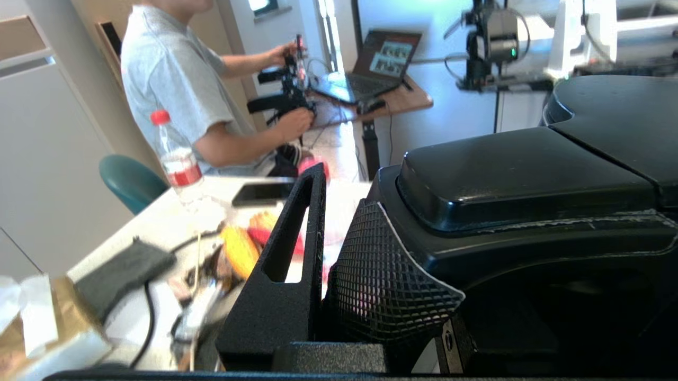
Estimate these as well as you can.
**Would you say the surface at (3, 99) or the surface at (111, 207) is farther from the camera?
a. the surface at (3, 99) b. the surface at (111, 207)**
b.

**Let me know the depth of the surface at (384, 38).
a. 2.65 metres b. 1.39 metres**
b.

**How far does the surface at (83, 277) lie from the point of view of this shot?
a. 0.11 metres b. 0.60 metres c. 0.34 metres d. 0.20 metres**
b.

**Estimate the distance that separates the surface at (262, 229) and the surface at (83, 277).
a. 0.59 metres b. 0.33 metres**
b.

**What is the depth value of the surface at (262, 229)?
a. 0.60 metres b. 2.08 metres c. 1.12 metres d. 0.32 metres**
a.

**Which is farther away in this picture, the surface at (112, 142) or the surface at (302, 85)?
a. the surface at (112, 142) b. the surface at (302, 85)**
a.

